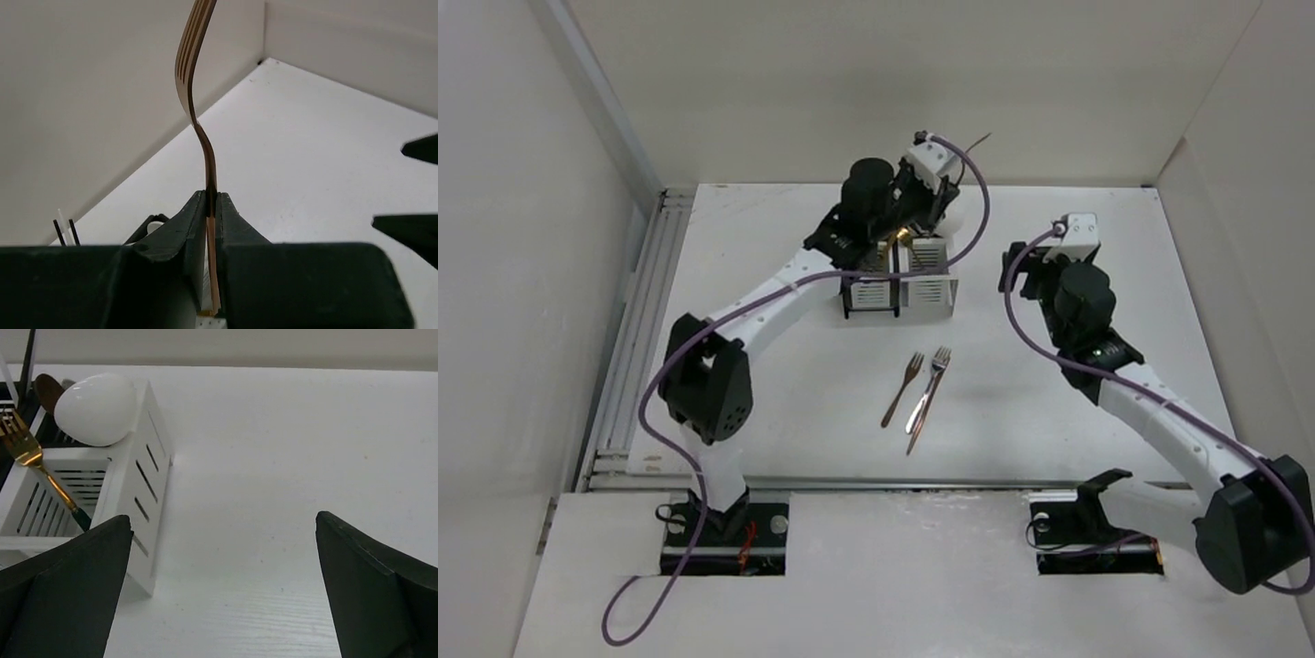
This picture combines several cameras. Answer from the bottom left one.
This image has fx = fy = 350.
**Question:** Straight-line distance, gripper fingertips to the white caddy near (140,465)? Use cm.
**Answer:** 20.4 cm

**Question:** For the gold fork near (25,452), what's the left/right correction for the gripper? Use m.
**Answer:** left 0.177 m

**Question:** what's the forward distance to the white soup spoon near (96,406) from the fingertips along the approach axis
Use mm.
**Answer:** 118 mm

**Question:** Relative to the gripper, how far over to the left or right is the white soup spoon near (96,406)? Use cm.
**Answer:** left 9.3 cm

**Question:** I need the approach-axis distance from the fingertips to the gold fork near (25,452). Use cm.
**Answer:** 13.0 cm

